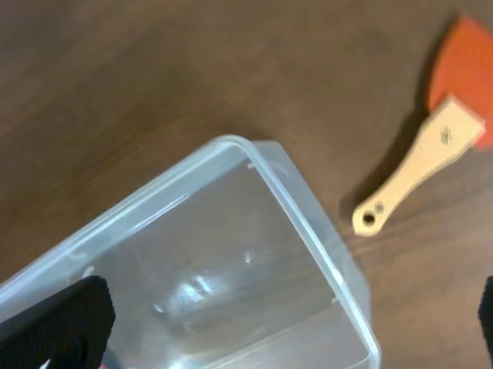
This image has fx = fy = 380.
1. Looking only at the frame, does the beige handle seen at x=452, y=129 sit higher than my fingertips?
yes
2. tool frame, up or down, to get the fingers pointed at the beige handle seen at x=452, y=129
down
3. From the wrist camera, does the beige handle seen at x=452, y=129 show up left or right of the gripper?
right
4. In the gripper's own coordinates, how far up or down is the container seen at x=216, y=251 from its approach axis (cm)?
16.8 down
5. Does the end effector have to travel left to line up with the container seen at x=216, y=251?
yes
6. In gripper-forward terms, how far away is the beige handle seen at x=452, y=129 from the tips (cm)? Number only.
20.4
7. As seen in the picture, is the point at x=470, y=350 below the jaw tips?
yes
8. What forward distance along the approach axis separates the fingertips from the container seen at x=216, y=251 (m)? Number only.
0.228
